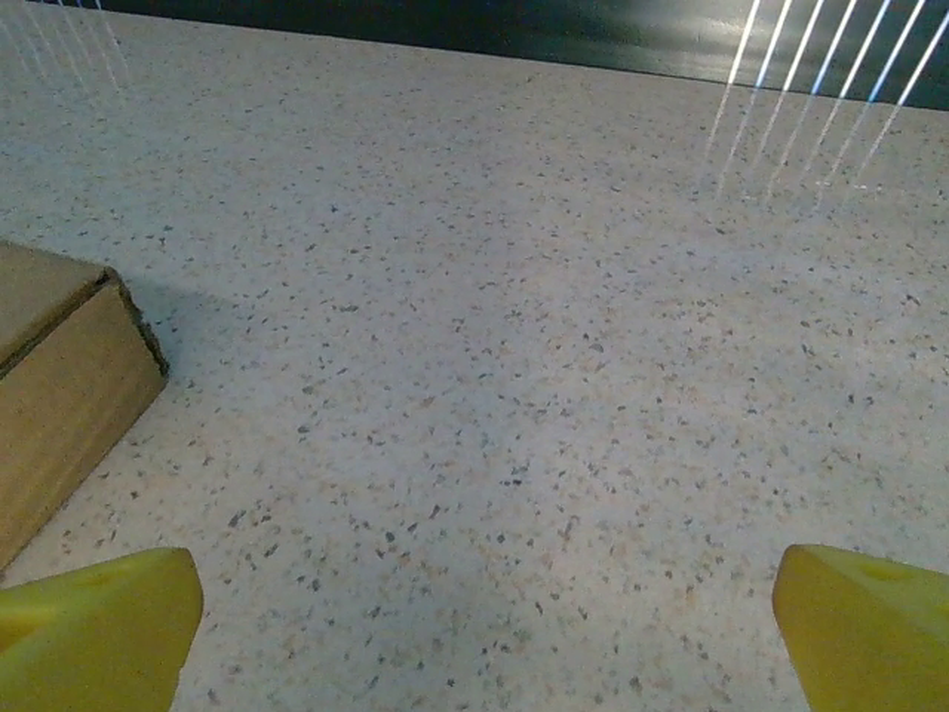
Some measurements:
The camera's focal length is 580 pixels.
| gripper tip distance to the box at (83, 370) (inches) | 5.8 |
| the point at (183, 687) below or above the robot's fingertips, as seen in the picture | below |
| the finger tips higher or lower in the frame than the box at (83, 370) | lower |
